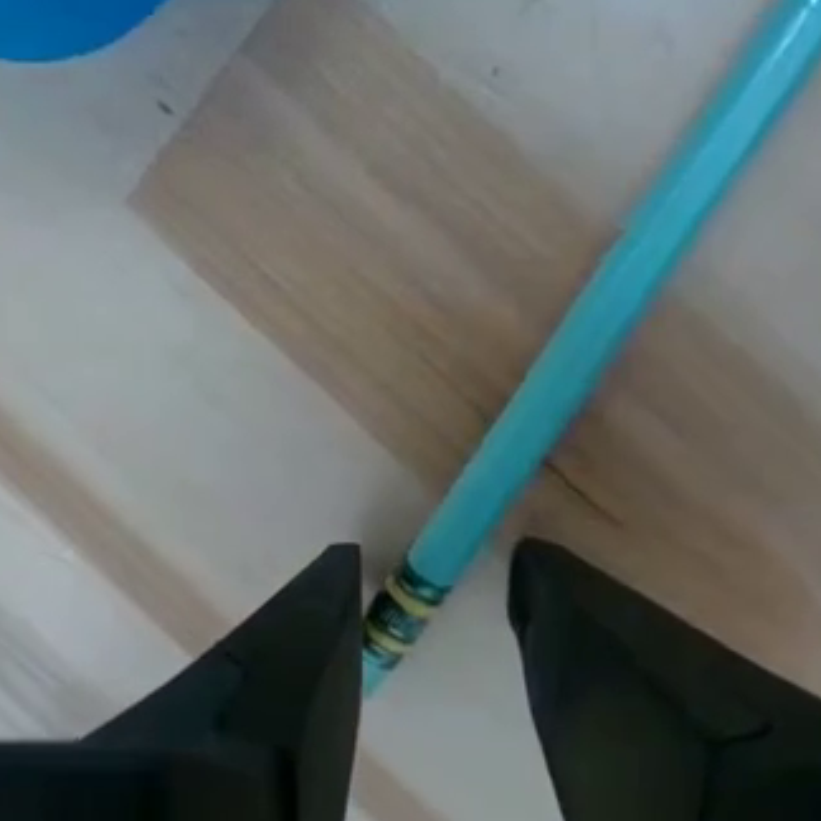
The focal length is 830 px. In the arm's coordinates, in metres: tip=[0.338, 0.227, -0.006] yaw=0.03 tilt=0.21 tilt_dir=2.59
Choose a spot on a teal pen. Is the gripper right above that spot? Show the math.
Teal pen: at (617, 282)
Where the gripper would land: (448, 578)
Offset right in the image ≈ 0.018 m
Offset up in the image ≈ 0.038 m
Image right, in the arm's axes = (cos(yaw), sin(yaw)) = (cos(0.03), sin(0.03)) = (1.000, 0.030)
Image up, in the arm's axes = (-sin(yaw), cos(yaw)) = (-0.030, 1.000)
Move = offset right * image right + offset up * image up = 0.018 * (1.000, 0.030) + 0.038 * (-0.030, 1.000) = (0.017, 0.039) m
Goal = tip + move = (0.338, 0.227) + (0.017, 0.039) = (0.355, 0.266) m
Distance to move = sqrt(0.017^2 + 0.039^2) = 0.043 m
Lined up (within 0.02 m)? 0.043 >= 0.02, so no
